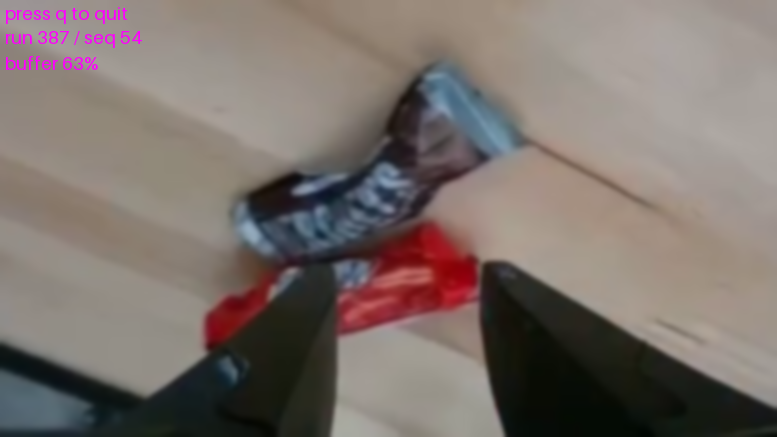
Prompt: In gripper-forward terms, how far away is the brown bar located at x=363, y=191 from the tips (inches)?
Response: Roughly 2.2 inches.

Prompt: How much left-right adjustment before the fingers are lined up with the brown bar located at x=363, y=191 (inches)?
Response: Left 0.4 inches.

